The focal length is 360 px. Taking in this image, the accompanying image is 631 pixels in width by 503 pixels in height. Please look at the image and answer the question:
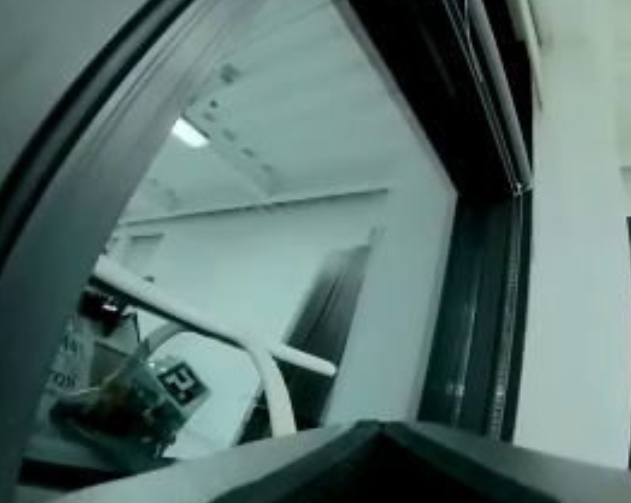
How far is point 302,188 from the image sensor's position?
317.0 centimetres

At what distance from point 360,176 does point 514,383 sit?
7.692 feet

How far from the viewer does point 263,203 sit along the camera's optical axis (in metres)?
3.45

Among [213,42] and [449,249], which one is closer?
[213,42]

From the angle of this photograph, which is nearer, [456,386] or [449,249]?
[456,386]

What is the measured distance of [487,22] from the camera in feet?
1.74

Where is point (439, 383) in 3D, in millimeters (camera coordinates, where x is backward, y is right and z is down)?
(-741, 267, 295)

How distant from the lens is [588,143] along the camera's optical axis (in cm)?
82.0

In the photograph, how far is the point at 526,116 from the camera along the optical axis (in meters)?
0.96

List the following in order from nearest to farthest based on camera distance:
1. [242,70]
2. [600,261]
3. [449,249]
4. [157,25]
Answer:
[157,25] < [600,261] < [449,249] < [242,70]

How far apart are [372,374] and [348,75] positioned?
5.620 feet

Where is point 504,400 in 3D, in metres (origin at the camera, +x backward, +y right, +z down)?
(-0.642, 0.375, 0.309)

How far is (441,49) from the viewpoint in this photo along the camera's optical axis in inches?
22.25

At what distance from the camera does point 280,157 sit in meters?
2.94

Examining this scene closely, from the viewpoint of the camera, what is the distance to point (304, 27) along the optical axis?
5.775 ft

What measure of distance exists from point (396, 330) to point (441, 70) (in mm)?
616

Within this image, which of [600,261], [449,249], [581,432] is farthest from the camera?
[449,249]

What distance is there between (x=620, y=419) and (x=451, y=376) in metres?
0.36

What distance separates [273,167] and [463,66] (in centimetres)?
265.1

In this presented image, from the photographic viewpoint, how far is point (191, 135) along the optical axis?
7.916 feet

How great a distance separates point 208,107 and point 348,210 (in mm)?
1328

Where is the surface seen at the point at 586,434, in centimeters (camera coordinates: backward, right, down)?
(-55.1, 52.1, 37.1)
